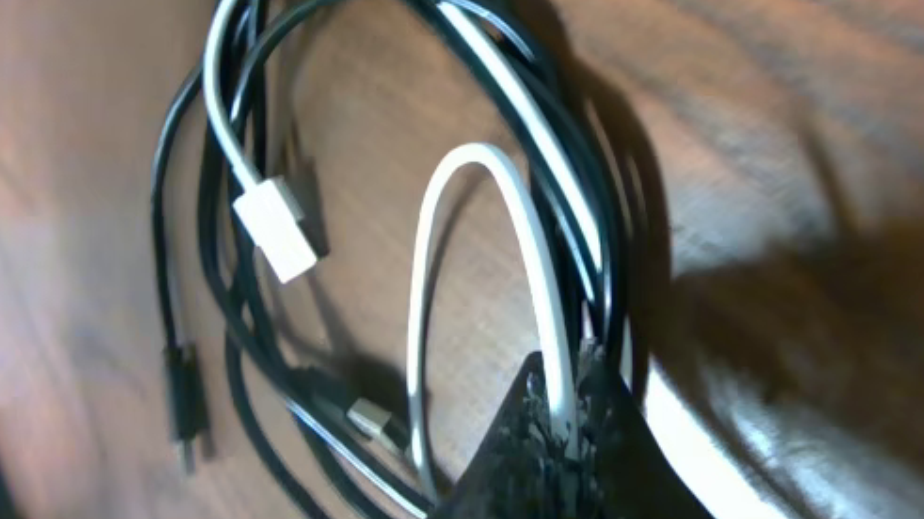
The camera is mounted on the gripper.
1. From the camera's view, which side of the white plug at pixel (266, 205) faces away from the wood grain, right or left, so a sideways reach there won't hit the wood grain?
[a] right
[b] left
b
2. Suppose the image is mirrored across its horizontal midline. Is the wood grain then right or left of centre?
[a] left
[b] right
b
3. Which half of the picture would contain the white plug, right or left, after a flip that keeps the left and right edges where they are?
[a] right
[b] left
b
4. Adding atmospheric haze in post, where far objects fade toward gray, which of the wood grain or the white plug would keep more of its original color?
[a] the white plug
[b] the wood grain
b
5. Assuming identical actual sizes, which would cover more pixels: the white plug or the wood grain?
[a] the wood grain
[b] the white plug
a
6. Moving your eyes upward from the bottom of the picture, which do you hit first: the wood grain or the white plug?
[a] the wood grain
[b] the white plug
b
